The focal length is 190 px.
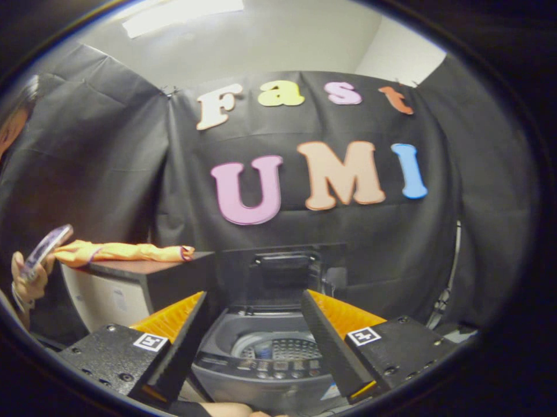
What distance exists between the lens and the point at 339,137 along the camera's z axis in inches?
28.06

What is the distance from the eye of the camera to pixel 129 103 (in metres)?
0.535

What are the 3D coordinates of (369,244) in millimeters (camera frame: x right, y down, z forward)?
(358, 156, 671)

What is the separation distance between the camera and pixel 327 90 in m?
0.744

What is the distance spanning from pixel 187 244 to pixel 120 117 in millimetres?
730

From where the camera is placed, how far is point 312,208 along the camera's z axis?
69.3 centimetres

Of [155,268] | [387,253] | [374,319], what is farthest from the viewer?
[387,253]

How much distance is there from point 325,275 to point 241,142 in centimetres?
63.6

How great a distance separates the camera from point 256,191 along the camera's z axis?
712mm

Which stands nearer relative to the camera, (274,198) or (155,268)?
(155,268)

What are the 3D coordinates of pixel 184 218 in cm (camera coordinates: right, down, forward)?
(-38.3, 4.6, 71.2)

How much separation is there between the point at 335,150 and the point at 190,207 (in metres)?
0.643

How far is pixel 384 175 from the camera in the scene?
2.271 ft

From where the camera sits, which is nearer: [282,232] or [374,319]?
[374,319]

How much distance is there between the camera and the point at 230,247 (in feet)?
2.286

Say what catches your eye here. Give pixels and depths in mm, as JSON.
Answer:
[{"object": "dark box", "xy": [154, 278], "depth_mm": 217}, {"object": "washing machine", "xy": [264, 347], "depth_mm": 361}]

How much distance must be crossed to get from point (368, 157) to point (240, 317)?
2.610 ft

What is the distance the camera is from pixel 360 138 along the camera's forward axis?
0.709m
